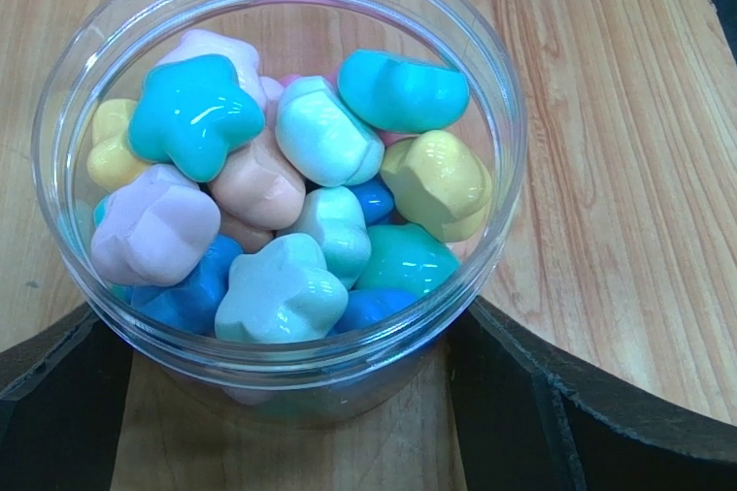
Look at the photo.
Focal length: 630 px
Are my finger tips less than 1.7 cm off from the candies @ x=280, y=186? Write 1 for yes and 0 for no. 0
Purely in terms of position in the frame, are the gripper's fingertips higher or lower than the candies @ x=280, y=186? lower
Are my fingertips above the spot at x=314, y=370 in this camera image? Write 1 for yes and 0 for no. 1
